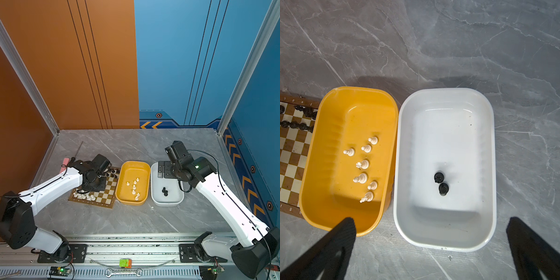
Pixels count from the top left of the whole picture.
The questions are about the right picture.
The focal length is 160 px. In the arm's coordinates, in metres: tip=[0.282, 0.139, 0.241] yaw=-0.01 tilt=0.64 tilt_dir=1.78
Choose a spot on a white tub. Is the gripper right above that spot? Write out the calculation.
White tub: pixel (444, 90)
Going straight down, the gripper lands at: (447, 180)
Error right in the picture: about 0.001 m
Error up in the picture: about 0.151 m
Picture right, in the arm's axes = (cos(yaw), sin(yaw)) = (cos(-0.01), sin(-0.01)) = (1.000, -0.010)
Picture up, in the arm's axes = (-sin(yaw), cos(yaw)) = (0.010, 1.000)
Move = error right * picture right + error up * picture up = 0.001 * (1.000, -0.010) + 0.151 * (0.010, 1.000) = (0.003, 0.151) m
New position = tip + move = (0.282, 0.139) + (0.003, 0.151) = (0.285, 0.290) m
Distance to move = sqrt(0.003^2 + 0.151^2) = 0.151 m
Lined up (within 0.02 m)? 0.151 >= 0.02, so no
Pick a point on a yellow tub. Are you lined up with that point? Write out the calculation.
Yellow tub: pixel (357, 90)
Going straight down, the gripper lands at: (447, 180)
Error right in the picture: about -0.165 m
Error up in the picture: about 0.162 m
Picture right, in the arm's axes = (cos(yaw), sin(yaw)) = (cos(-0.01), sin(-0.01)) = (1.000, -0.010)
Picture up, in the arm's axes = (-sin(yaw), cos(yaw)) = (0.010, 1.000)
Move = error right * picture right + error up * picture up = -0.165 * (1.000, -0.010) + 0.162 * (0.010, 1.000) = (-0.163, 0.164) m
New position = tip + move = (0.282, 0.139) + (-0.163, 0.164) = (0.119, 0.303) m
Distance to move = sqrt((-0.163)^2 + 0.164^2) = 0.231 m
Lined up (within 0.02 m)? 0.231 >= 0.02, so no
